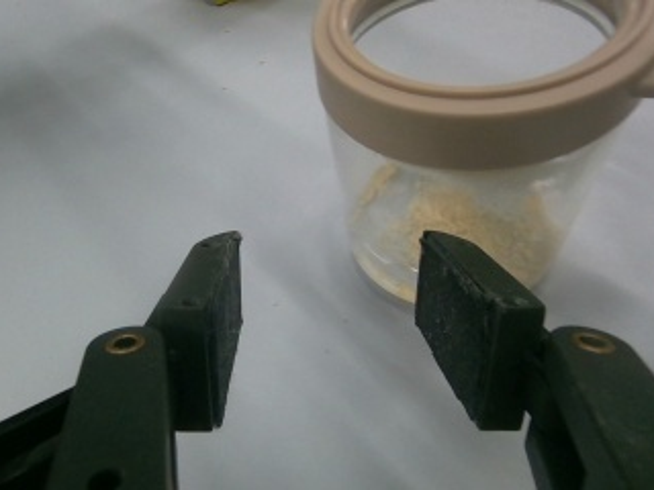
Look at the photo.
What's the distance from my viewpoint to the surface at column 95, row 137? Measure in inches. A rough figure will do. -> 10
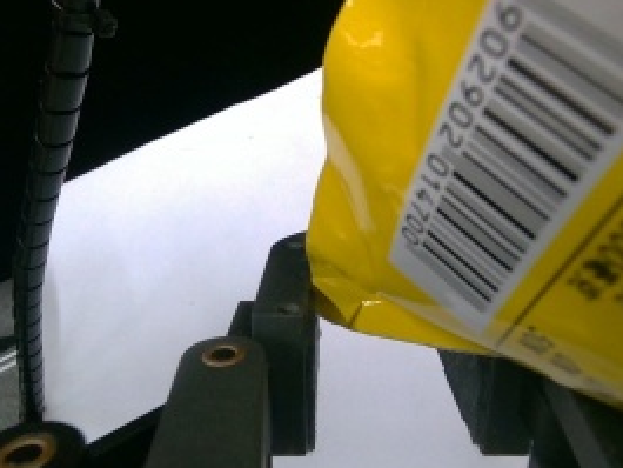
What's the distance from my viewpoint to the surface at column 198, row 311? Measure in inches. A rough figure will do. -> 11
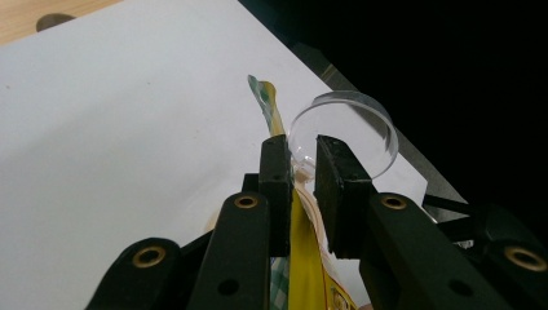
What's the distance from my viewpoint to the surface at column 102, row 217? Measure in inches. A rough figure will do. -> 10
